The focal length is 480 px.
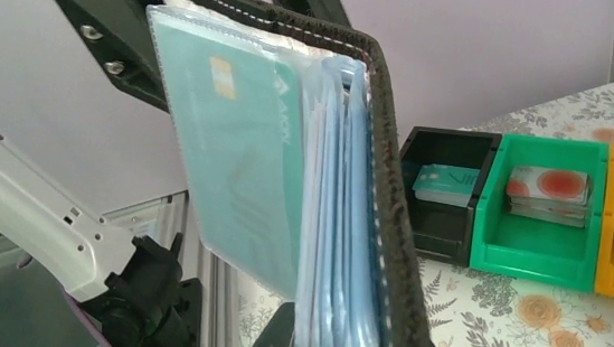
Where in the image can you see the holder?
(389, 221)

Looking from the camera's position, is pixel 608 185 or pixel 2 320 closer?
pixel 608 185

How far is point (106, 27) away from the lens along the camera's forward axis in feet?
0.52

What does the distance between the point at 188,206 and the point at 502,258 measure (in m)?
0.49

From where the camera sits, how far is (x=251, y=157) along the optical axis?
118 mm

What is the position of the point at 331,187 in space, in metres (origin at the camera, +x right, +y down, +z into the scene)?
(0.004, 0.002, 0.067)

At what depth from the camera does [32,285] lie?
28.25 inches

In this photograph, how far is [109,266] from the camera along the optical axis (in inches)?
17.55

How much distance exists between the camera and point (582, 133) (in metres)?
0.68

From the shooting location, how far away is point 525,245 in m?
0.55

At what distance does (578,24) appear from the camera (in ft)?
2.40

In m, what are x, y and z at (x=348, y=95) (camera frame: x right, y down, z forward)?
(0.007, -0.013, 0.083)

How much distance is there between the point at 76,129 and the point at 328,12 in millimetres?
661

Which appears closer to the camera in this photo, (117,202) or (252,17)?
(252,17)

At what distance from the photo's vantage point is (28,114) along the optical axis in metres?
0.70

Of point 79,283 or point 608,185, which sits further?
point 608,185

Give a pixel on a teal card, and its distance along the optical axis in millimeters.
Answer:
[237, 153], 120 millimeters

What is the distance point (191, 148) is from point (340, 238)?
79 mm
